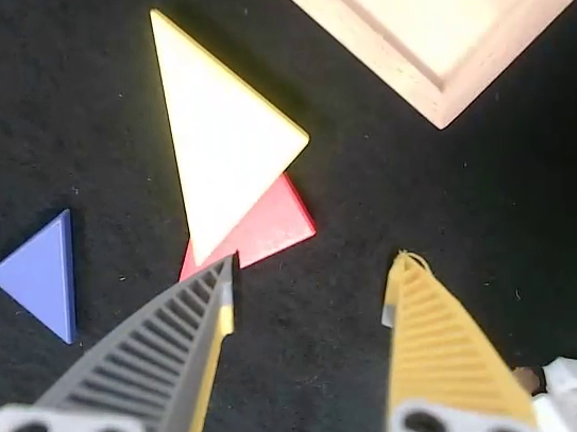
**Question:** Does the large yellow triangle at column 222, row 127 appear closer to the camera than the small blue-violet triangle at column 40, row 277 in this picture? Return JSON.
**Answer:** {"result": true}

